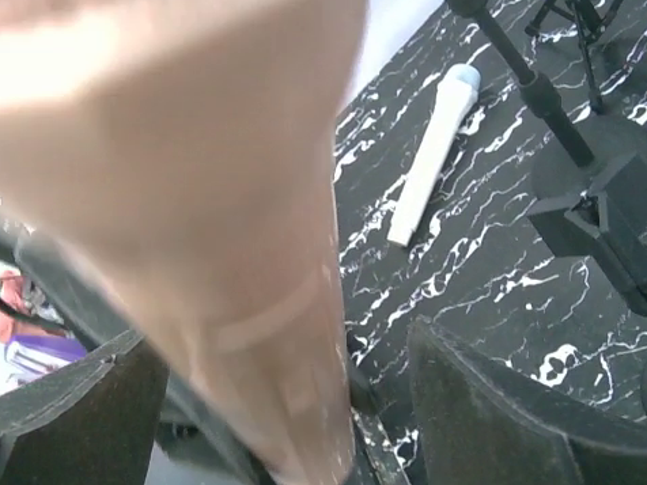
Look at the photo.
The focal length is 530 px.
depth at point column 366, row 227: 72 cm
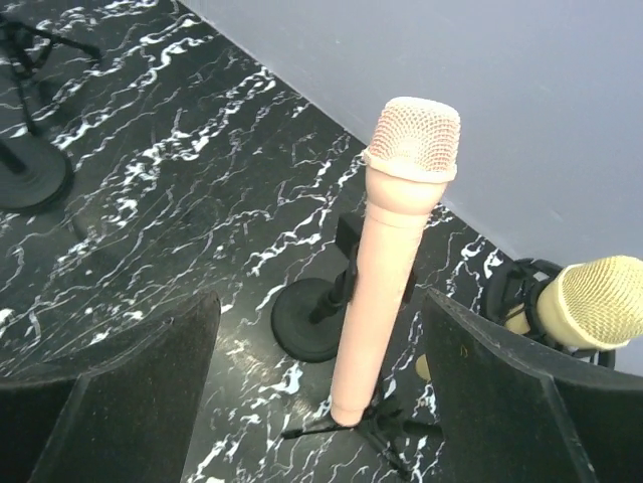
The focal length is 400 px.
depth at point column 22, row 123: 54 cm
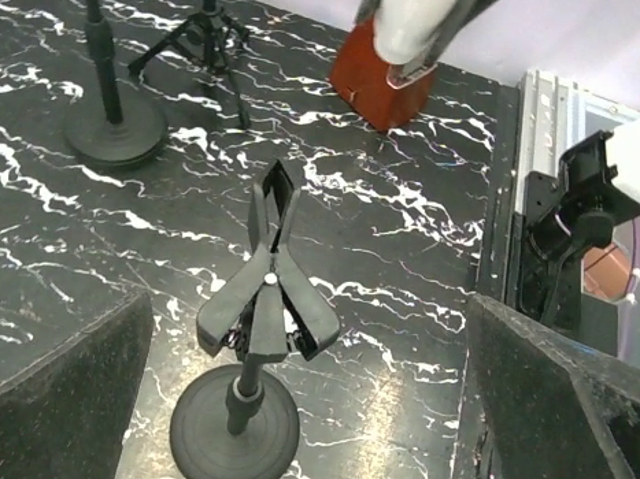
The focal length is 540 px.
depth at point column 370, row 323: 53 cm
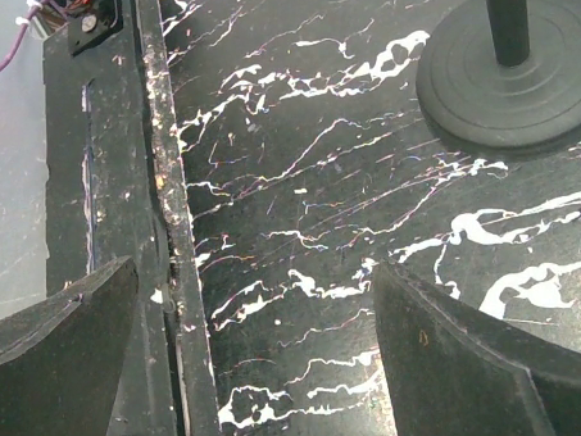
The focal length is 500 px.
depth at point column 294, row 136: 35 cm
